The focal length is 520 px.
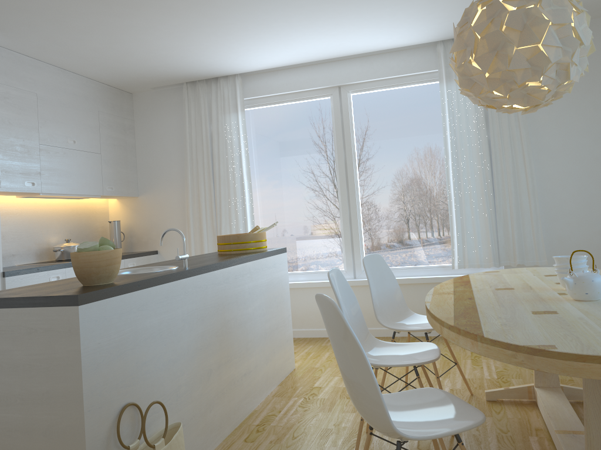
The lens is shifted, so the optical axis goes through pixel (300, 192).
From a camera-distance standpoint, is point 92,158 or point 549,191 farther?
point 92,158

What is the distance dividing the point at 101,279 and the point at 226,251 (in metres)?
1.71

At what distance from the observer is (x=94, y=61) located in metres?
4.61

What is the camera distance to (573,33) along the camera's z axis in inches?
89.6

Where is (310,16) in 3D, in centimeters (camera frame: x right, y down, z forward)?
(8, -135, 397)

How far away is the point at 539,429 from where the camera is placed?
2.65 metres

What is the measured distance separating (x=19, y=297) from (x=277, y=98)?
3790mm

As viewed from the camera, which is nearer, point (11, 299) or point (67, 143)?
point (11, 299)

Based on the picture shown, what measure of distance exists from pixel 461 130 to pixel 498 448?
289cm

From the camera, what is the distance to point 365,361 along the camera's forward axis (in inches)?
61.6

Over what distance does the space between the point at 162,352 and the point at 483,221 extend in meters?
3.21

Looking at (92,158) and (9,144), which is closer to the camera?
(9,144)

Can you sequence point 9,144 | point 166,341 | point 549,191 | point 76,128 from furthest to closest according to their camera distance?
point 76,128
point 549,191
point 9,144
point 166,341

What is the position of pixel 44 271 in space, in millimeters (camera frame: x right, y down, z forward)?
(-1999, 621, 4062)

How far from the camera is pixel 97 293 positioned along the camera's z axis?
193 cm

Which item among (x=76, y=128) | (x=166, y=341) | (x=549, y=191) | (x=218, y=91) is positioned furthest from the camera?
(x=218, y=91)

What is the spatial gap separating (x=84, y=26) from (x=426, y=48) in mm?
2978

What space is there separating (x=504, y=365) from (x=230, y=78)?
3.66 m

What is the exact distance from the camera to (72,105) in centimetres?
483

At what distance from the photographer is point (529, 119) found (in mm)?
4615

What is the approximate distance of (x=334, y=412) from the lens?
3.08 m

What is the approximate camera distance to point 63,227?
5.11m

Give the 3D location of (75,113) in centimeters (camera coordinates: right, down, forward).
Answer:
(-210, -73, 485)
